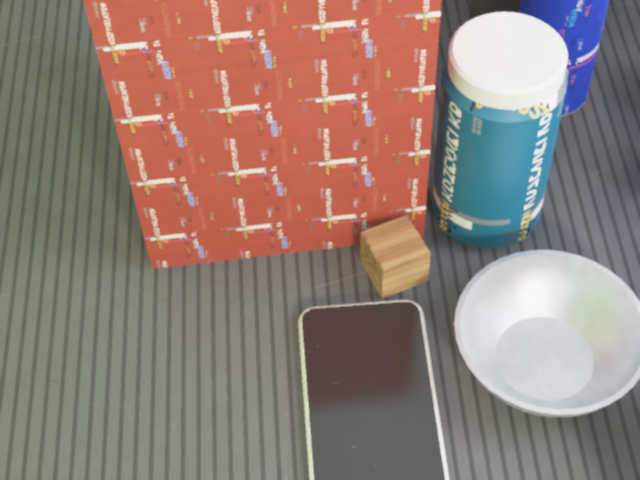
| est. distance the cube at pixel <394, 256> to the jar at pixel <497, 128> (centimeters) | 10 |
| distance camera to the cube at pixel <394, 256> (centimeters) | 65 |
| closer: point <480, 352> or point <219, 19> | point <219, 19> |
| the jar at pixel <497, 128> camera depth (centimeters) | 60 |
